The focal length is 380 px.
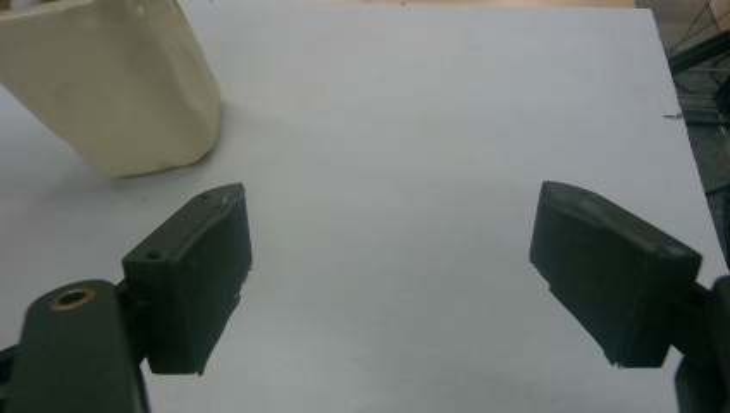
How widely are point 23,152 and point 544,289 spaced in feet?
1.183

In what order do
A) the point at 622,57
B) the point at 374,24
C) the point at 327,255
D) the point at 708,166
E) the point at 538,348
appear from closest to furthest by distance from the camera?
the point at 538,348
the point at 327,255
the point at 622,57
the point at 374,24
the point at 708,166

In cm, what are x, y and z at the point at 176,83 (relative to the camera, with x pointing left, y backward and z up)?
(10.3, -20.4, 6.7)

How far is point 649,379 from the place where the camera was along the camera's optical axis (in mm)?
148

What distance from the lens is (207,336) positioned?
7.8 cm

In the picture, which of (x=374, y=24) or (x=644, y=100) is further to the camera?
(x=374, y=24)

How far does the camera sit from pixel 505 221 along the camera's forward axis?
197 millimetres

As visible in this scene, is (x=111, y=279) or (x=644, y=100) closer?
(x=111, y=279)

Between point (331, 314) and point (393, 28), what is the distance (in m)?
0.250

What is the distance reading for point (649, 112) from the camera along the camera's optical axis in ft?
0.760

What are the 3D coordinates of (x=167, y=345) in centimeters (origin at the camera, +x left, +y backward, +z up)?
(3.7, -7.1, -2.6)

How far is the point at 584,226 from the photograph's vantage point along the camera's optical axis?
80mm

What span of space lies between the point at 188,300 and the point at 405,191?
0.157 metres

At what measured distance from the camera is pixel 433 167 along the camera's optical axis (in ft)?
0.735

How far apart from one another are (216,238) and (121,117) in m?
0.166

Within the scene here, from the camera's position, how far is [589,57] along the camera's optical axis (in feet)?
0.880

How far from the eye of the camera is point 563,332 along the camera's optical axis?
16.2 cm

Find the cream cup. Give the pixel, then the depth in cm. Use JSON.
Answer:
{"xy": [121, 85], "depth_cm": 18.7}
